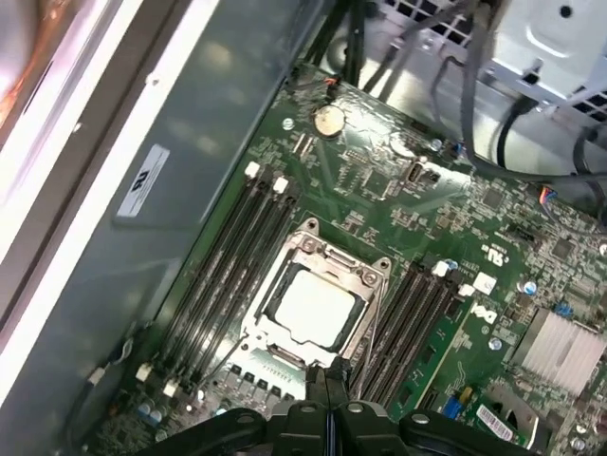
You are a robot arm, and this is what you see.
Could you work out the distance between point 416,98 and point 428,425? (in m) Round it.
Around 0.23 m.
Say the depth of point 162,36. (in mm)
Roughly 103 mm.
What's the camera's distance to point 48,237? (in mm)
It's about 103 mm away.
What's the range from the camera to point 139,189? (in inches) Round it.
The camera is 6 in from point 139,189.
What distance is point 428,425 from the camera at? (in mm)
The camera is 105 mm from point 428,425.
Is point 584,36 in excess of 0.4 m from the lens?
No.
